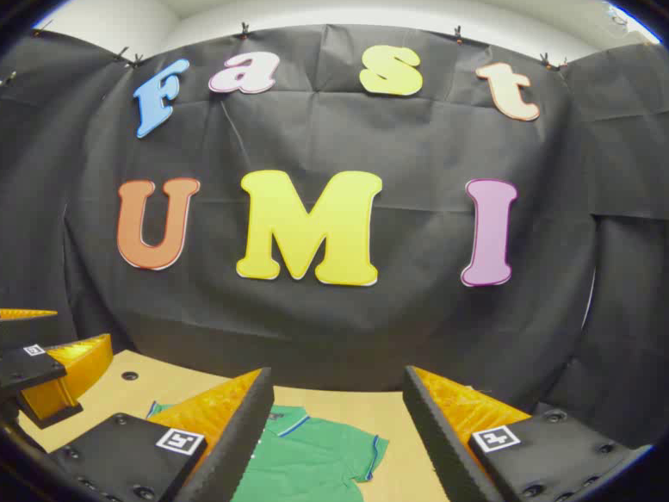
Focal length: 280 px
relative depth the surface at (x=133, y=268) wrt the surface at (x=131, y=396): 21 centimeters.
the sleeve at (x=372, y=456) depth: 41 centimeters.
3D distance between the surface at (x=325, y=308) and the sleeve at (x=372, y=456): 42 centimeters.
